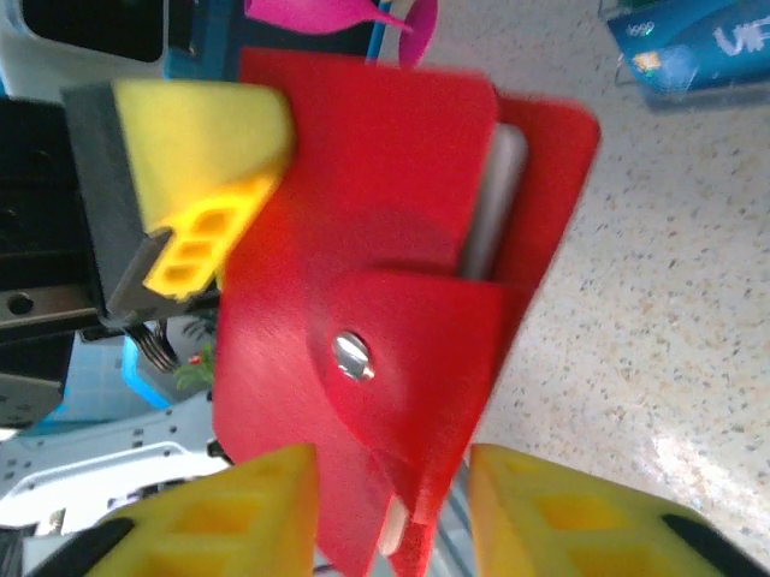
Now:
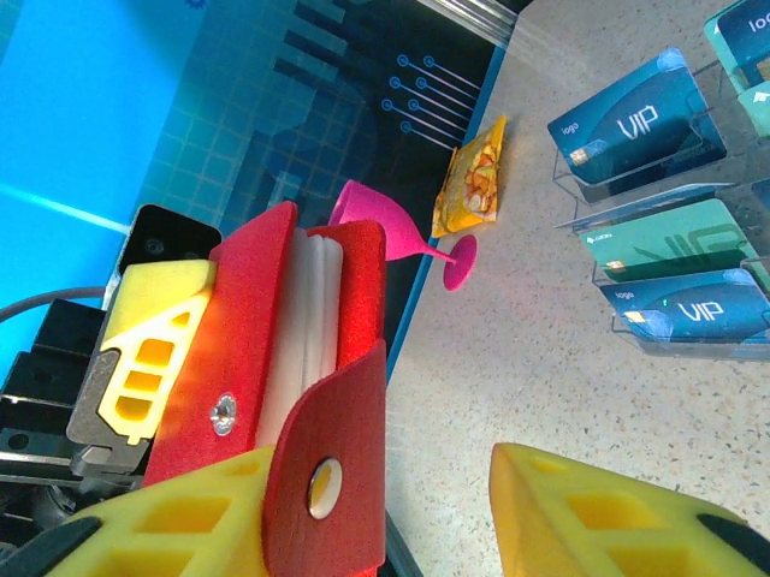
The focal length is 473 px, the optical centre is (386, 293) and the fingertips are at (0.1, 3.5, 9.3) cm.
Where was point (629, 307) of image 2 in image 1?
[644, 46]
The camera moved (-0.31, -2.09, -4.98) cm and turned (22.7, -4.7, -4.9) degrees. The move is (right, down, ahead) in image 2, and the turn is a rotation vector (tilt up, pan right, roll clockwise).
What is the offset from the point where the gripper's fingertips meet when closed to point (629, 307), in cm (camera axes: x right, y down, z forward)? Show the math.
In image 1: (644, 46)
Lens distortion: small
Without the rotation = (644, 46) rotated by (-22.7, 4.7, 4.9) degrees = (677, 269)
Parallax in x = 677 − 629 = 48 px
Pixels from centre = 677 − 386 = 291 px
Depth = (focal length × move right − pixels from centre × move ahead) ÷ parallax = (473 × (-0.31) − 291 × (-4.98)) ÷ 48 = (-146.63 − (-1449.18)) ÷ 48 = 1302.55 ÷ 48 = 27.1 cm
Right of the camera ≈ 14.1 cm
Down from the camera ≈ 0.8 cm
Offset = (right, down, depth) − fingertips = (14.1, 0.8, 27.1) − (0.1, 3.5, 9.3) = (14.0, -2.7, 17.8) cm
Would the fingertips close on that exact spot? no
